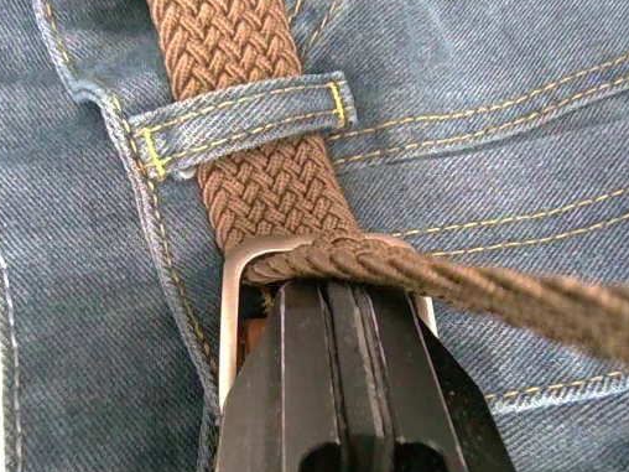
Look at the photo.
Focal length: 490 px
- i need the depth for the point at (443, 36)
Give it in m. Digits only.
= 0.126
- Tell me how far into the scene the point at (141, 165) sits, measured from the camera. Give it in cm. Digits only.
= 9.2
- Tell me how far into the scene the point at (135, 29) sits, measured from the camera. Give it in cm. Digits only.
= 11.4
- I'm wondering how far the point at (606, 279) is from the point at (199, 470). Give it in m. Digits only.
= 0.091
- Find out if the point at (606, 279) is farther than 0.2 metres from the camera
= no
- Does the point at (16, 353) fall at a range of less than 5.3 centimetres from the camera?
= no
